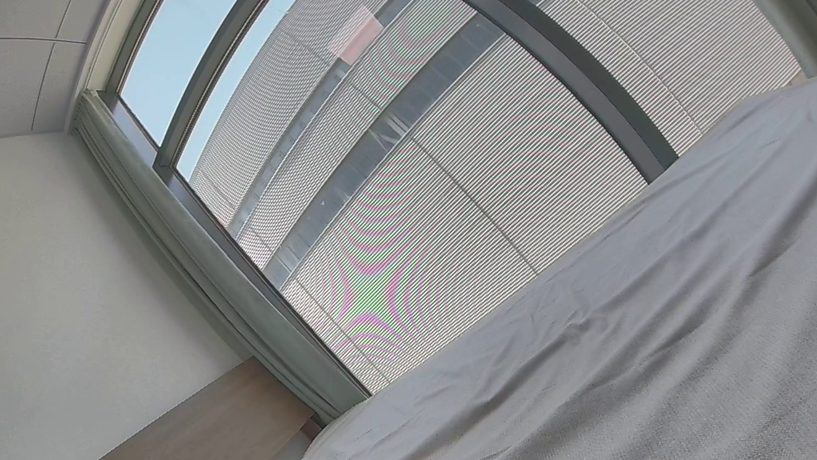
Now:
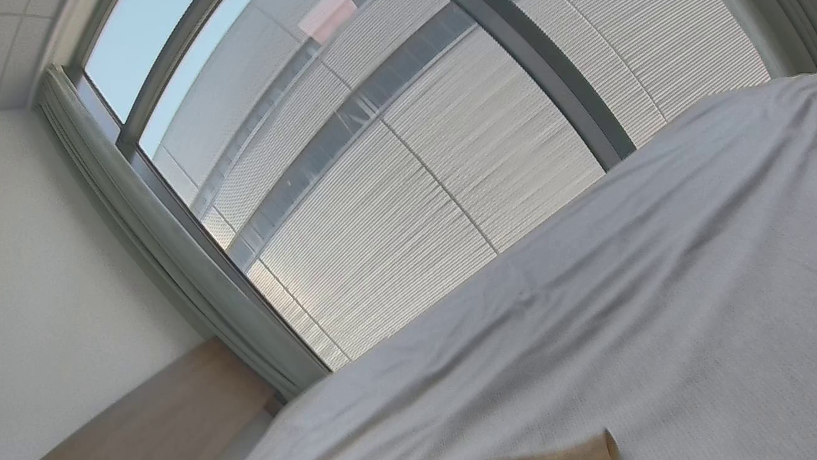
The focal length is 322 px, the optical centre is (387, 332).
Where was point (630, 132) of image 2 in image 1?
[669, 139]
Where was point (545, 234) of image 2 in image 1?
[592, 250]
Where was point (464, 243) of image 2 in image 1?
[499, 260]
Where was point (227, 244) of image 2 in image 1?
[264, 264]
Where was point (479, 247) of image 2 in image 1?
[515, 264]
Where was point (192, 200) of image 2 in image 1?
[229, 221]
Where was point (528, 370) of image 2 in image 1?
[593, 404]
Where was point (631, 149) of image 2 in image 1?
[673, 157]
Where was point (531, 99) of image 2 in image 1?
[566, 108]
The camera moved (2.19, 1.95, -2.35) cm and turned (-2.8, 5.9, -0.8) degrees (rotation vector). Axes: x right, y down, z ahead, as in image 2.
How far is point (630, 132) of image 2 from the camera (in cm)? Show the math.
In image 1: (669, 139)
Lens distortion: too large to triangulate
Depth ≈ 71.2 cm
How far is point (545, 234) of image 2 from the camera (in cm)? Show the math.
In image 1: (592, 250)
Lens distortion: too large to triangulate
Depth ≈ 70.2 cm
